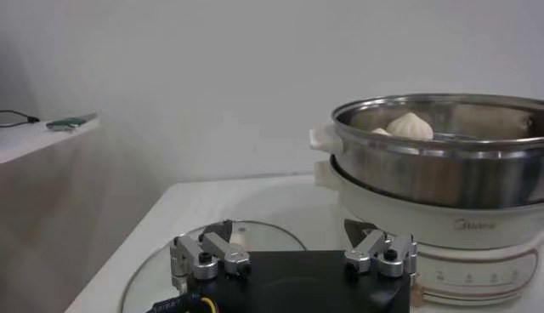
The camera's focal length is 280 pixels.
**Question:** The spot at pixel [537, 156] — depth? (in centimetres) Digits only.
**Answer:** 26.4

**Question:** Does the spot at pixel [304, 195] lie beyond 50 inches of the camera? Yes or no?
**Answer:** no

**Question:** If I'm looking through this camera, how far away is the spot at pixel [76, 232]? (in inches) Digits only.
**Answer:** 34.1

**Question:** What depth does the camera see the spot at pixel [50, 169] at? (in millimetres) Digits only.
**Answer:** 793

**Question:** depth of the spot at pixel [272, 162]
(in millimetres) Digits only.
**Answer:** 765

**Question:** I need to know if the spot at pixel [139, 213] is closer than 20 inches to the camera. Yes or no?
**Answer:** no

